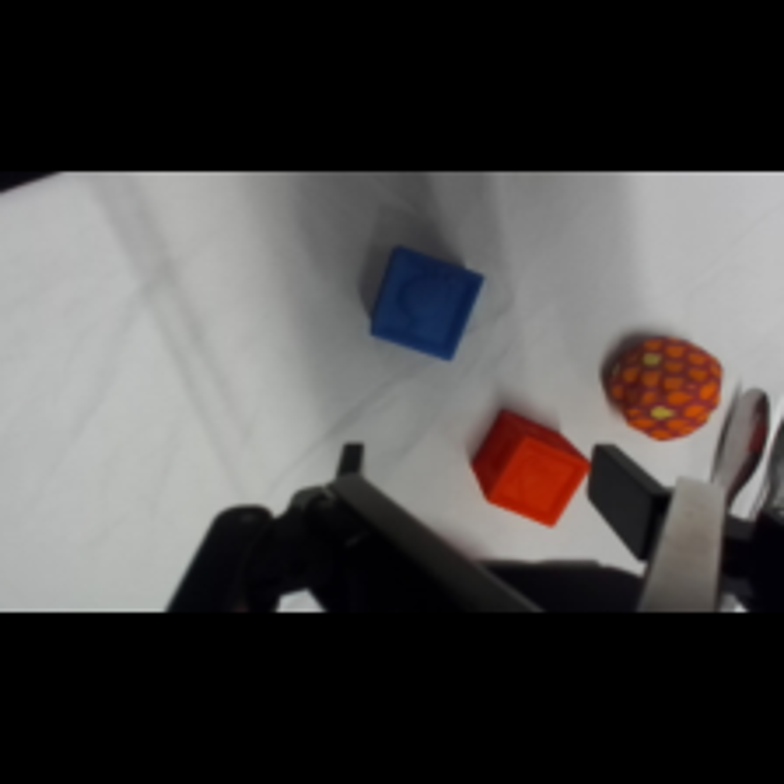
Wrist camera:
Q1. To grasp the small solid deep-blue cube at column 425, row 302, what opening width is needed? Use centimeters.
A1. 5.4

Q2. How far is the small solid deep-blue cube at column 425, row 302 from where the picture was taken? Use centimeters.
A2. 26.0

Q3. camera to the red cube at column 523, row 467 distance pls
Use centimeters.
A3. 29.4

